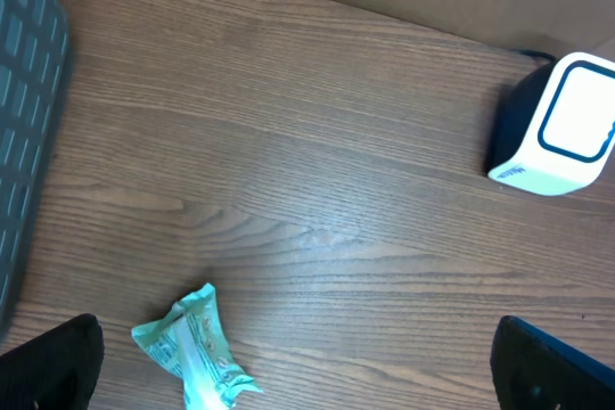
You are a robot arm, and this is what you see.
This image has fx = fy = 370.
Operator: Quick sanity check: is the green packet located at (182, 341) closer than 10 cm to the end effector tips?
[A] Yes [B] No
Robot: B
